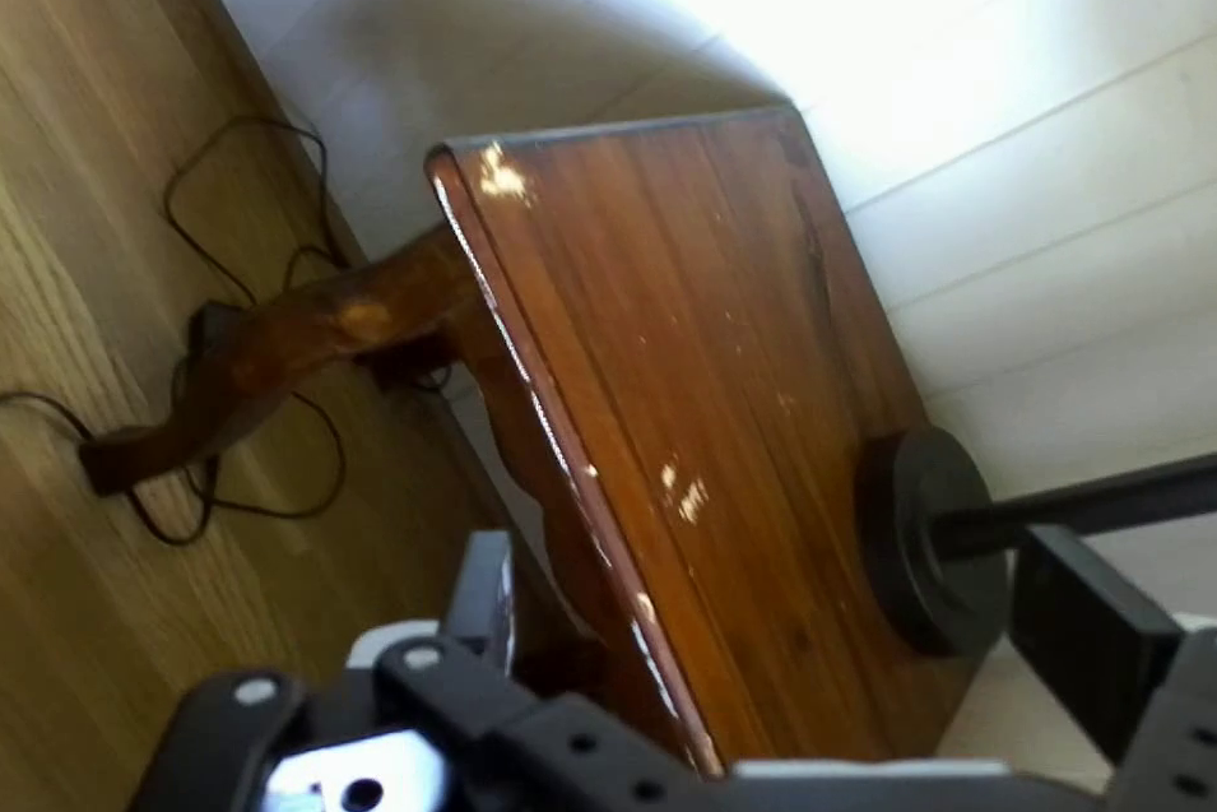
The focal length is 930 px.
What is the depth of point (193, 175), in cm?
82.8
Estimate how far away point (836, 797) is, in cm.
9.4
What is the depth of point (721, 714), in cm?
42.5
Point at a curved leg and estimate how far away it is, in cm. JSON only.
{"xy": [374, 307], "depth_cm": 45.8}
